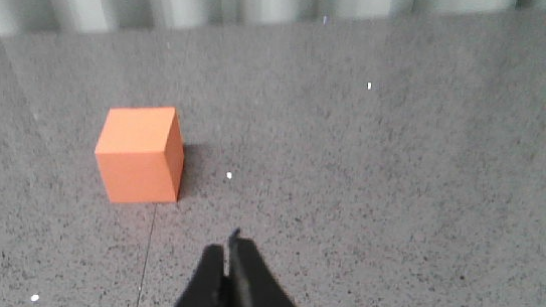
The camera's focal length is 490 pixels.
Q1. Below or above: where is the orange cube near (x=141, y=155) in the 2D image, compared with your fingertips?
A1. Above

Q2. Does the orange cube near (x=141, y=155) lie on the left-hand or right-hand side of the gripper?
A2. left

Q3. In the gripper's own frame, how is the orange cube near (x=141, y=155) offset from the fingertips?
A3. Left 70 millimeters; down 81 millimeters; forward 278 millimeters

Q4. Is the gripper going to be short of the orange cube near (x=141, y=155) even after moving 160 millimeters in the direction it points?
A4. Yes

